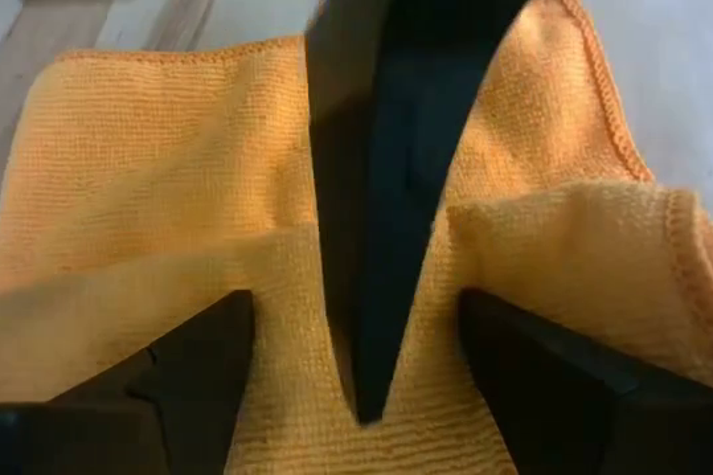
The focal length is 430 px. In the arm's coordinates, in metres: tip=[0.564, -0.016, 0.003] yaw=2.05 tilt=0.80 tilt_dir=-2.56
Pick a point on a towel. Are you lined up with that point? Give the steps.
Towel: at (158, 217)
Where the gripper would land, going straight down: (370, 311)
Error right in the image ~ -0.061 m
Error up in the image ~ 0.030 m
Image right, in the arm's axes = (cos(yaw), sin(yaw)) = (cos(2.05), sin(2.05)) = (-0.461, 0.887)
Image up, in the arm's axes = (-sin(yaw), cos(yaw)) = (-0.887, -0.461)
Move = error right * image right + error up * image up = -0.061 * (-0.461, 0.887) + 0.030 * (-0.887, -0.461) = (0.002, -0.068) m
Goal = tip + move = (0.564, -0.016) + (0.002, -0.068) = (0.566, -0.084) m
Length of the move = sqrt(0.002**2 + (-0.068)**2) = 0.068 m
Lined up (within 0.02 m)? 0.068 >= 0.02, so no
